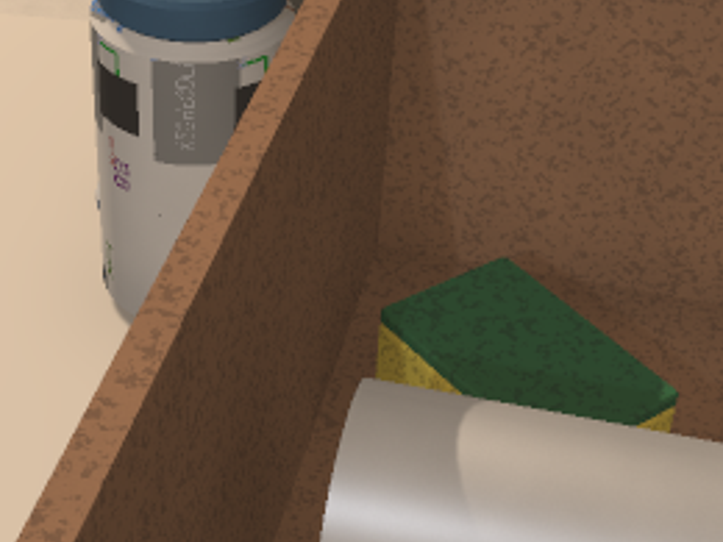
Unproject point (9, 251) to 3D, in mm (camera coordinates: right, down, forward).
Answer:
(-142, -8, 630)

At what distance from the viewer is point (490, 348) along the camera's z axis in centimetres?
53.1

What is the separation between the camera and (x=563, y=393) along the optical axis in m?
0.515

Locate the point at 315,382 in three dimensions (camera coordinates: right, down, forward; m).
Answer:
(-0.016, 0.038, 0.539)

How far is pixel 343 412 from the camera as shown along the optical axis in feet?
1.840

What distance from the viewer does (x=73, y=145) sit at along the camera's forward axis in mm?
693

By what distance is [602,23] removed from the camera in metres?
0.561

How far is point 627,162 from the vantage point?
59.4cm

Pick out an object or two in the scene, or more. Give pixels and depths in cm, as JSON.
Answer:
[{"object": "jar", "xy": [173, 79], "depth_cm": 52.2}]

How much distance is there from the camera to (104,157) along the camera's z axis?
0.562 metres

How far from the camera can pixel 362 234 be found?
0.592 metres
